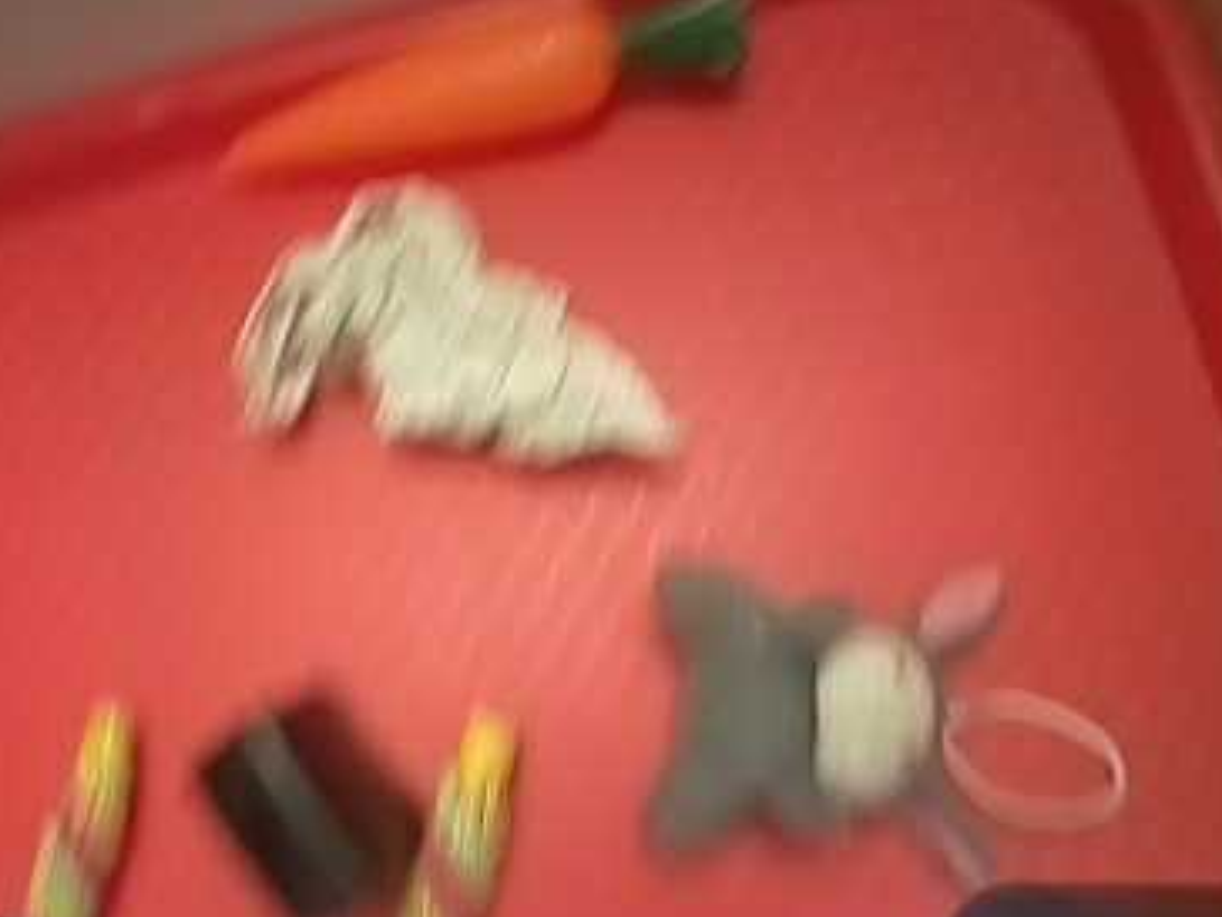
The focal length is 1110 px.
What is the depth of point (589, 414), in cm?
25.7
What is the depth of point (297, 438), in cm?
27.3
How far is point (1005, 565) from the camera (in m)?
0.252
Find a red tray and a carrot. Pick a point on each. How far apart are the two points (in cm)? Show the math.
Red tray: at (951, 287), depth ≈ 26.0 cm
Carrot: at (525, 75), depth ≈ 26.4 cm
Difference in the image plane ≈ 11.4 cm
Depth difference = 26.4 - 26.0 = 0.4 cm
Distance = √(difference in the image plane² + depth difference²) = √(11.4² + 0.4²) = 11.4 cm
